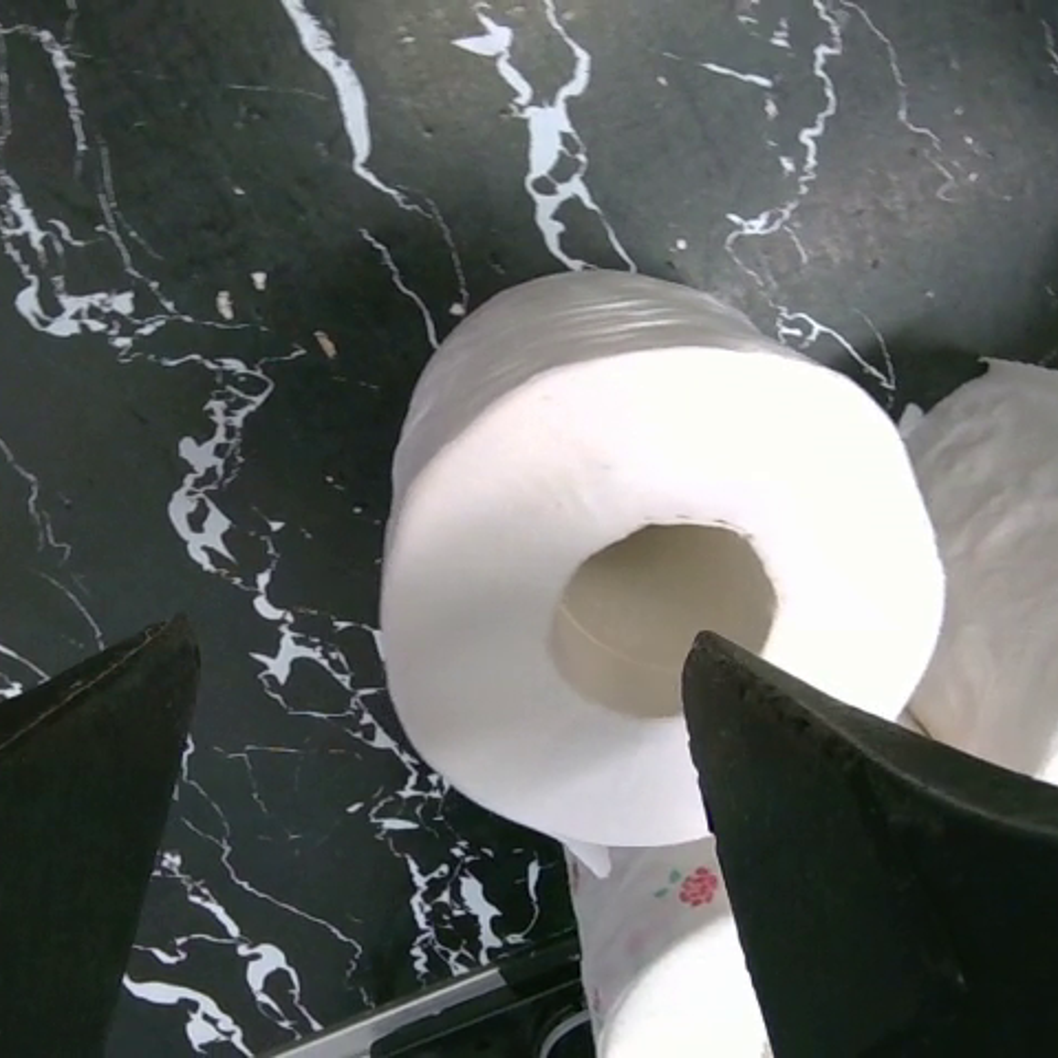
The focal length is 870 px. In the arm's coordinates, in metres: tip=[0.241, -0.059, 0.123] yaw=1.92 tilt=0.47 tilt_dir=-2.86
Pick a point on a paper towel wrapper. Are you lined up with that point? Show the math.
Paper towel wrapper: at (605, 408)
Going straight down, the gripper lands at: (433, 619)
Gap right in the picture ≈ 0.028 m
Gap up in the picture ≈ 0.039 m
Picture right, in the arm's axes = (cos(yaw), sin(yaw)) = (cos(1.92), sin(1.92)) = (-0.342, 0.940)
Picture up, in the arm's axes = (-sin(yaw), cos(yaw)) = (-0.940, -0.342)
Move = gap right * picture right + gap up * picture up = 0.028 * (-0.342, 0.940) + 0.039 * (-0.940, -0.342) = (-0.046, 0.013) m
Target = tip + move = (0.241, -0.059) + (-0.046, 0.013) = (0.195, -0.046) m
Distance to move = sqrt((-0.046)^2 + 0.013^2) = 0.048 m
Lined up (within 0.02 m)? 0.048 >= 0.02, so no
